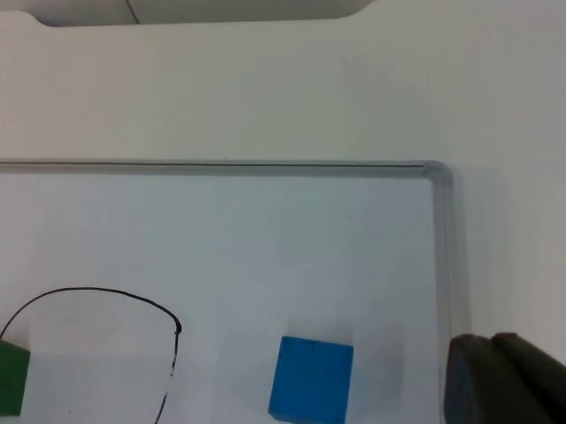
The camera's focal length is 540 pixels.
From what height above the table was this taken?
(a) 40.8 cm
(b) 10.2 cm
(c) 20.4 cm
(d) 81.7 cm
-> (a) 40.8 cm
